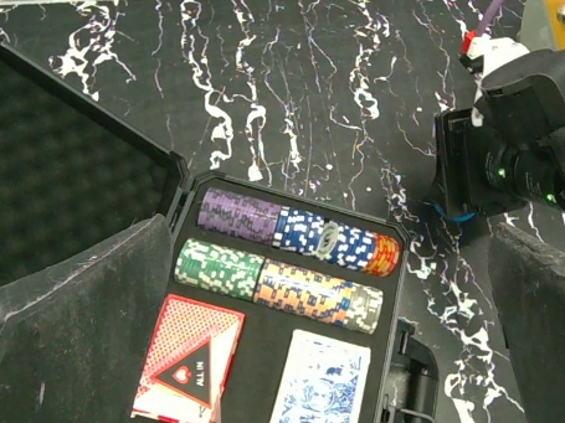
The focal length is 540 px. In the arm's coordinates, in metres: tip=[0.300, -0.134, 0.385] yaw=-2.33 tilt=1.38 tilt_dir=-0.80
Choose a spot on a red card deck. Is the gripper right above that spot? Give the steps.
Red card deck: pixel (199, 326)
Spot straight below the gripper: (262, 375)
Error right in the image ≈ -0.053 m
Error up in the image ≈ 0.034 m
Image right, in the arm's axes = (cos(yaw), sin(yaw)) = (cos(-2.33), sin(-2.33)) = (-0.688, -0.725)
Image up, in the arm's axes = (-sin(yaw), cos(yaw)) = (0.725, -0.688)
Move = error right × image right + error up × image up = -0.053 × (-0.688, -0.725) + 0.034 × (0.725, -0.688) = (0.061, 0.015) m
New position = tip + move = (0.300, -0.134) + (0.061, 0.015) = (0.361, -0.119) m
Distance to move = √(0.061² + 0.015²) = 0.063 m
Lined up (within 0.02 m)? 0.063 ≥ 0.02, so no
